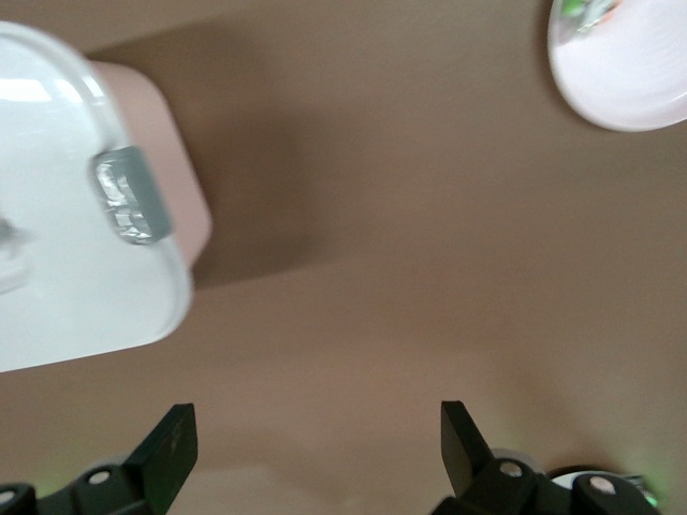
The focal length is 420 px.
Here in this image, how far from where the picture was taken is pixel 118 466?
0.356 feet

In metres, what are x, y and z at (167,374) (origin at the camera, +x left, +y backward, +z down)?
(0.234, -0.543, 0.152)

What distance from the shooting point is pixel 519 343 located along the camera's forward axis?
49.8 cm

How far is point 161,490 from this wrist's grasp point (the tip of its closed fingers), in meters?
0.062

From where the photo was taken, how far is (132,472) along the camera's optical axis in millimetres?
112

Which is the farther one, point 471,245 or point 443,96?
point 471,245

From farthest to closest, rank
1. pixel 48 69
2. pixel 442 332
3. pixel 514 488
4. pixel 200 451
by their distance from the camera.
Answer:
pixel 200 451
pixel 442 332
pixel 48 69
pixel 514 488

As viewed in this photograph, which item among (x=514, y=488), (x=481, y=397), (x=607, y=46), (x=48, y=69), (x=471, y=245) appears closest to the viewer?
(x=514, y=488)

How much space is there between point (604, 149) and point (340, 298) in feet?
1.019

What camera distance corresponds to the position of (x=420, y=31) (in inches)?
14.37

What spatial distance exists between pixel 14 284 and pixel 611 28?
0.531m

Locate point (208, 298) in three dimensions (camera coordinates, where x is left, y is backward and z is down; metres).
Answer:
(0.163, -0.494, 0.047)

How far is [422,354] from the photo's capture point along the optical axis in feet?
1.677

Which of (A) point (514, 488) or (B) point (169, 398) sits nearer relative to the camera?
(A) point (514, 488)

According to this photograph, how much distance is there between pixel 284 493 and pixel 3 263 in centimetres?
50.6

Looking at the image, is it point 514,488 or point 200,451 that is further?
point 200,451

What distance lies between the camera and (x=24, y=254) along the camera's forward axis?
0.992 feet

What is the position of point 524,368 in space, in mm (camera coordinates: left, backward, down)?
(-222, -513, 136)

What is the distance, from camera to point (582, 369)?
510 mm

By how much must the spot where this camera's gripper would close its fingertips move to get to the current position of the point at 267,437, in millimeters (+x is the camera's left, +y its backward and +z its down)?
(100, -420, 192)

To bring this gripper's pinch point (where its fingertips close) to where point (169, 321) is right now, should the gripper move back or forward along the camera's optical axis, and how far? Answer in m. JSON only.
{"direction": "forward", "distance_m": 0.158}

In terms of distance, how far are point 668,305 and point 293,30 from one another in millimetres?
496

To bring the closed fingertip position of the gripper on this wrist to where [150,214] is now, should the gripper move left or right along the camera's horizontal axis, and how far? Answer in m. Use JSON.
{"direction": "left", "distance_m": 0.123}

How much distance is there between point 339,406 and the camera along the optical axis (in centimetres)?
55.3

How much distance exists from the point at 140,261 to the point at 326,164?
20.2 centimetres

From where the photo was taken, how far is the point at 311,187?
430 mm

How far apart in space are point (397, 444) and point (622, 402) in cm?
29.6
